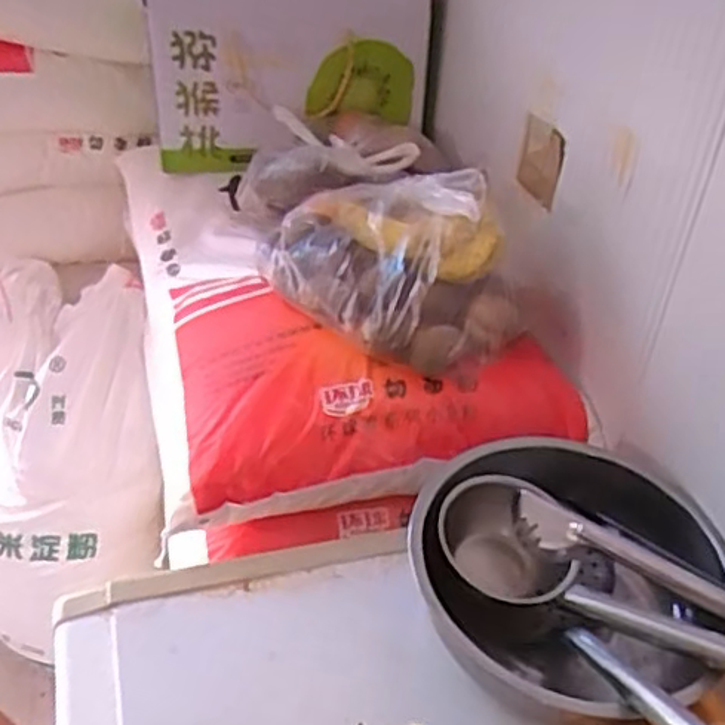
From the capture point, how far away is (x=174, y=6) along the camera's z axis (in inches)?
44.24

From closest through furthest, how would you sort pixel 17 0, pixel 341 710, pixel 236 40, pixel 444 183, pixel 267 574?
pixel 341 710, pixel 267 574, pixel 444 183, pixel 236 40, pixel 17 0

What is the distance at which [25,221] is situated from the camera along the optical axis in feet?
4.548

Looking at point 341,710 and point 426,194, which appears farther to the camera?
point 426,194

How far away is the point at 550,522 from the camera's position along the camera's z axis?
756 mm

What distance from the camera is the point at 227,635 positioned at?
2.318ft

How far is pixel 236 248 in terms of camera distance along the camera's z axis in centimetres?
107.6

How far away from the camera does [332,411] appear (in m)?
0.839

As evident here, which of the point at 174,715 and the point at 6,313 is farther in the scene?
the point at 6,313

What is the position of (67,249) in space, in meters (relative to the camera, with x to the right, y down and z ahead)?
(-0.489, -0.187, 1.421)

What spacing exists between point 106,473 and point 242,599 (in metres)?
0.750

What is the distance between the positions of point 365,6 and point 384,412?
21.52 inches

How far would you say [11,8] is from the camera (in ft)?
3.901

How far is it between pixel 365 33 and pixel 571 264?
1.437 ft

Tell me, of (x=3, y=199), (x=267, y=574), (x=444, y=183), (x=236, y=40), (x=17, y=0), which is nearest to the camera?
(x=267, y=574)

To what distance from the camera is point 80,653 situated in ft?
2.304

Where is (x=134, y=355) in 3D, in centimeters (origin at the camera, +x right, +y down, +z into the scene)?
(-36.7, -1.2, 138.5)

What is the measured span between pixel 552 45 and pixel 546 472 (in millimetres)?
636

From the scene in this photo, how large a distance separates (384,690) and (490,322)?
1.214 feet

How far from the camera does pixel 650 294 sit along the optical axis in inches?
35.16

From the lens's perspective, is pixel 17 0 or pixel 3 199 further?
pixel 3 199

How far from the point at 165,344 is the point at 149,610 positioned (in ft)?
2.258

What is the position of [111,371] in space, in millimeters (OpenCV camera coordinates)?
(-405, 14, 1393)
